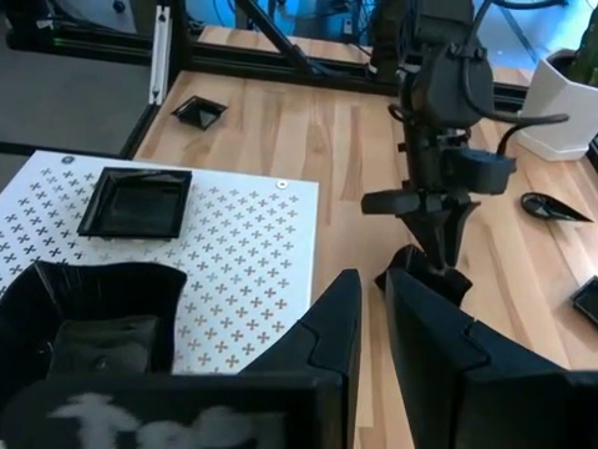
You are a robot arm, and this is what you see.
What gripper opening do I need for the square mini plate at (136, 206)? Reply in plain English.

Probably around 6.3cm.

